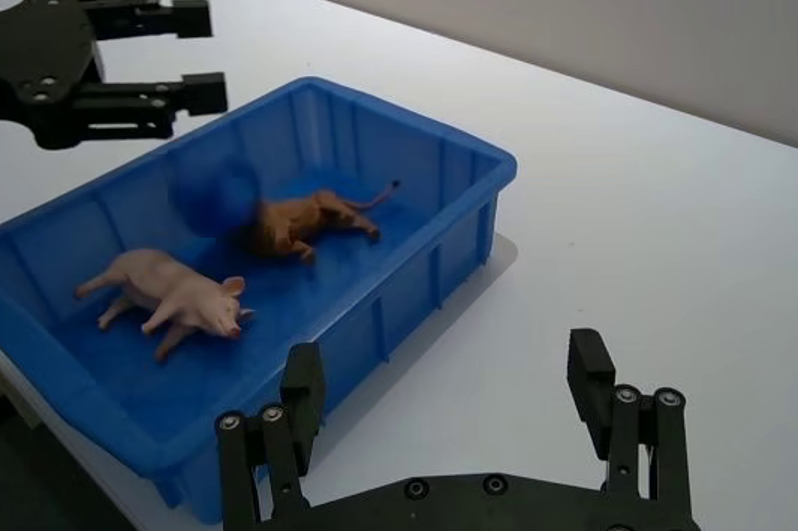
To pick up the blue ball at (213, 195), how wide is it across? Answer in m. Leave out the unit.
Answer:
0.058
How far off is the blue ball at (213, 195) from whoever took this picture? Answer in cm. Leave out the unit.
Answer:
37.9
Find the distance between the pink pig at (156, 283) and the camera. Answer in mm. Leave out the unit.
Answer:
317
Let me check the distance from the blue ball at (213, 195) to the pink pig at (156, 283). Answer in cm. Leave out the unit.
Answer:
7.9
